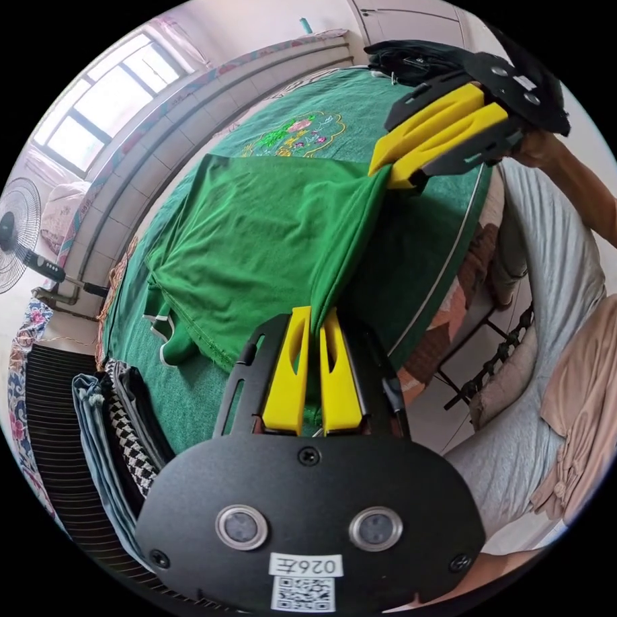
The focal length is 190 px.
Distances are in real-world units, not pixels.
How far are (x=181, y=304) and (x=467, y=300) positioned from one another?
616 mm

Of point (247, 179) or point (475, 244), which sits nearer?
point (475, 244)

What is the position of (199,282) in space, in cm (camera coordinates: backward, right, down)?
(-40.7, -26.0, -6.2)

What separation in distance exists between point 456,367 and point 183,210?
4.209 ft

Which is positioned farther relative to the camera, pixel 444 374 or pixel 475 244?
pixel 444 374

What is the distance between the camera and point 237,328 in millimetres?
341

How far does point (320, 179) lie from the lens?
379mm

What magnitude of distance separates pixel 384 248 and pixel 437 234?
10.1 centimetres

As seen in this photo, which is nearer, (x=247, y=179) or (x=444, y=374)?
(x=247, y=179)

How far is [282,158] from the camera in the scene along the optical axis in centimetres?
44.8

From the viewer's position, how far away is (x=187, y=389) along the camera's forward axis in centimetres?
37.7

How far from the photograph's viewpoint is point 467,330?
69.6 centimetres

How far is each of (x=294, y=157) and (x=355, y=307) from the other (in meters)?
0.464

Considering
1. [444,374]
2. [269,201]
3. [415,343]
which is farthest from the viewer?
[444,374]

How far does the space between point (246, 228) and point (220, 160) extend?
0.458 meters

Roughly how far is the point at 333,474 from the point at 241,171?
69.5 centimetres

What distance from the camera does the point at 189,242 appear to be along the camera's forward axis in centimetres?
46.2

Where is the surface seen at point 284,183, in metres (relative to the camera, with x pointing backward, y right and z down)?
(-0.407, -0.061, -0.306)

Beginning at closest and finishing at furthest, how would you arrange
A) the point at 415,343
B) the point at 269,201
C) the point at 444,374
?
1. the point at 415,343
2. the point at 269,201
3. the point at 444,374

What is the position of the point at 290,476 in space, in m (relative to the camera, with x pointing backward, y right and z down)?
(-0.041, -0.006, 0.048)

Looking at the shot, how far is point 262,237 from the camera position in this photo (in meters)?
0.367

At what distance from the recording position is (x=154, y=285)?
47.9 cm

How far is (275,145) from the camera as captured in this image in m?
0.496
